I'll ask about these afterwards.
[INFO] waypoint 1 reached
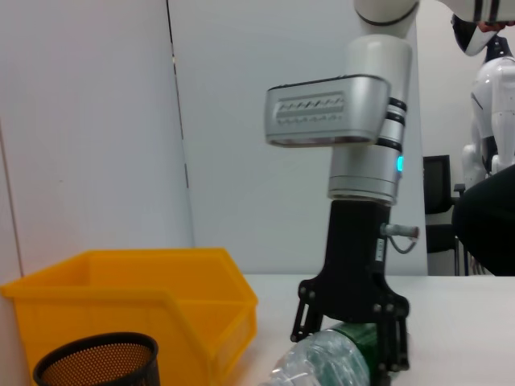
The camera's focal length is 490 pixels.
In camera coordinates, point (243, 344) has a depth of 495 millimetres.
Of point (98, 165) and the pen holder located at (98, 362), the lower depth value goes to the pen holder located at (98, 362).
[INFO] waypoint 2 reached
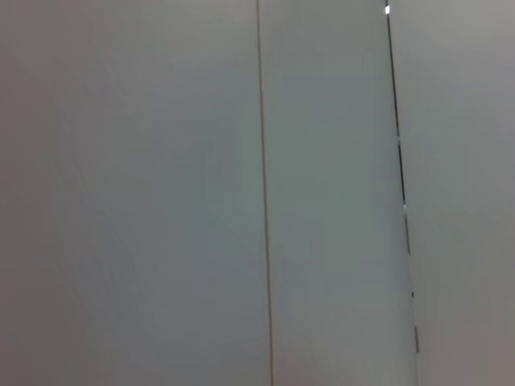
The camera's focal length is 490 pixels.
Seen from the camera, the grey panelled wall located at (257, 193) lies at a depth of 547 millimetres.
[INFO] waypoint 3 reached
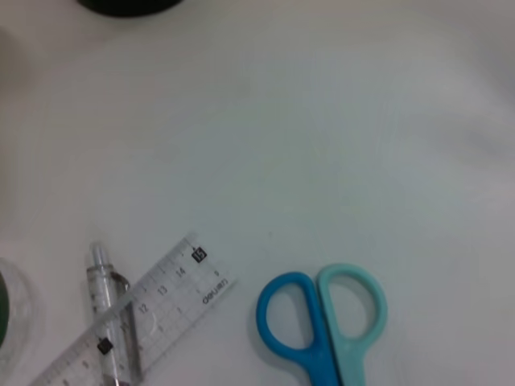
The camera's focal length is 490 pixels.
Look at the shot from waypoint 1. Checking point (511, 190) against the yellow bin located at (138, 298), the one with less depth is the yellow bin located at (138, 298).
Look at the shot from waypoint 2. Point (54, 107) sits 376 millimetres from the camera.
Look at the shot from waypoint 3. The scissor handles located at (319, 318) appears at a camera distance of 201 millimetres.
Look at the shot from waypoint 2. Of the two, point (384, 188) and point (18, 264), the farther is point (384, 188).
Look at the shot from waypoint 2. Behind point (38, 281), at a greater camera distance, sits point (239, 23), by 215 millimetres.
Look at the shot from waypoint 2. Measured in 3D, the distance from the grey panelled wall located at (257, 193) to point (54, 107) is 241 millimetres.
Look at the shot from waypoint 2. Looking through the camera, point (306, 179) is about 625 millimetres away.
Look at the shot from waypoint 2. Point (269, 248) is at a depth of 549 millimetres.
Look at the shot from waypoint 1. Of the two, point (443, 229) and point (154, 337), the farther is point (443, 229).
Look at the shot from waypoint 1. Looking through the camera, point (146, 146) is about 726 millimetres away.
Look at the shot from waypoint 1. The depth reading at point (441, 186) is 2508 millimetres.
